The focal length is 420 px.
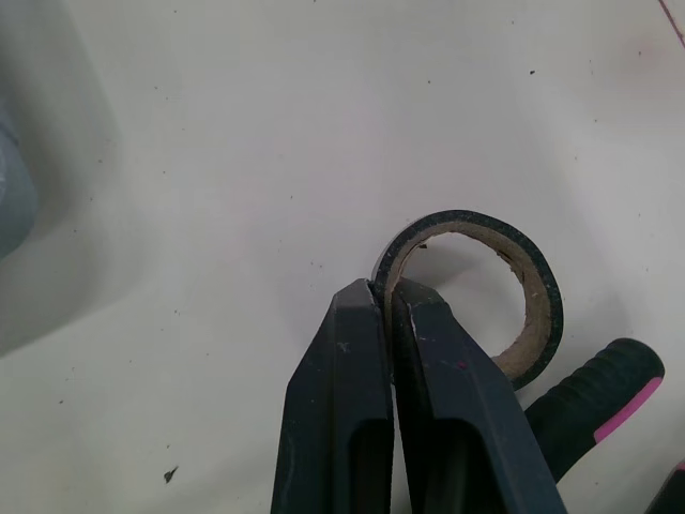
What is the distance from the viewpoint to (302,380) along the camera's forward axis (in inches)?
2.64

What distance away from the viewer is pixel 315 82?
0.350 feet

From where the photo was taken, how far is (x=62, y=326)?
8.4 cm

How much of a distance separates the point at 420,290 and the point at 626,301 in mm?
65

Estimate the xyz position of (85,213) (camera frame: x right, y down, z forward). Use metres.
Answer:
(-0.055, -0.010, 0.089)

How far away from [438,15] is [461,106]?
0.093ft

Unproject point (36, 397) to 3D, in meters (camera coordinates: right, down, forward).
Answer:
(-0.061, 0.027, 0.082)

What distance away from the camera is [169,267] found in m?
0.09

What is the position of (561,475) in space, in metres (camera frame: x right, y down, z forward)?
(0.047, 0.047, 0.090)

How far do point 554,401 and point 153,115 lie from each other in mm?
113

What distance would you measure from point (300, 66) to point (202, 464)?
9.6 centimetres

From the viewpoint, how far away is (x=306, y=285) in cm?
9.7

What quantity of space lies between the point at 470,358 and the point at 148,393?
66mm

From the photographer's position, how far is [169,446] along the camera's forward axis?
0.09 metres

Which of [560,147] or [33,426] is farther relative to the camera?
[560,147]

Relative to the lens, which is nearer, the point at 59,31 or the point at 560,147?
the point at 59,31

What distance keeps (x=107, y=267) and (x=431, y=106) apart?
89 millimetres

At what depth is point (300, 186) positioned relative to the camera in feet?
0.33

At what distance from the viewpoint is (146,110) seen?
0.10 meters

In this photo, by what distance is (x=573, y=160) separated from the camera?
0.12 metres
